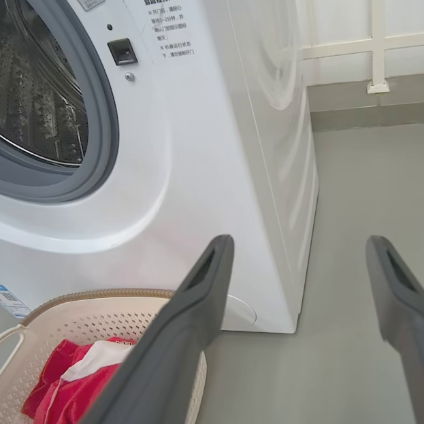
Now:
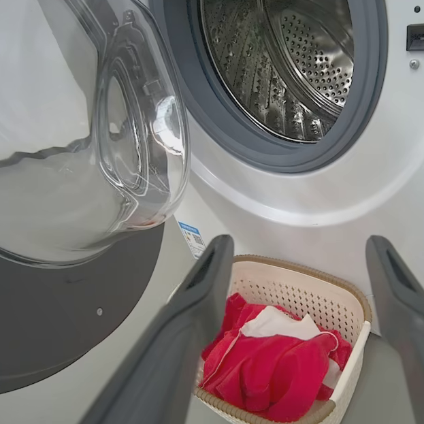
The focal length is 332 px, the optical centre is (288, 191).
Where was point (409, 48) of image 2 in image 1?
[118, 63]
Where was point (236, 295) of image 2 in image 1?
[64, 342]
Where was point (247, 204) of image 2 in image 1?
[42, 244]
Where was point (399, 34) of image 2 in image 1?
[105, 51]
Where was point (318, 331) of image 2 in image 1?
hidden
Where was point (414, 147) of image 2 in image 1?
[163, 151]
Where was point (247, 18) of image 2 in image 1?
[8, 45]
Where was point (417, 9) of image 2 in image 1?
[110, 27]
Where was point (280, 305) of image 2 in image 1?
[115, 336]
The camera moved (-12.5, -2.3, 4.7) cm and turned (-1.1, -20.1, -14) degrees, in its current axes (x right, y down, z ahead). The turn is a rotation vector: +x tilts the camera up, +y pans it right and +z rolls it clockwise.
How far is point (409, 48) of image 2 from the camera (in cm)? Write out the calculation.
Same point in image 1: (118, 63)
Lens distortion: small
Without the rotation = (118, 63) rotated by (1.1, 20.1, 14) degrees = (278, 47)
Parallax in x = 278 - 409 = -131 px
Pixels from centre = 278 - 288 = -10 px
Depth = (focal length × move right - pixels from centre × move ahead) / parallax = (332 × (-12.5) - (-10) × 4.7) / (-131) = (-4150 - (-47)) / (-131) = -4103 / (-131) = 31.3 cm
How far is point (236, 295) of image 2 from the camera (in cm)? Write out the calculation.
Same point in image 1: (64, 342)
Lens distortion: too large to triangulate
Estimated depth ≈ 60.6 cm
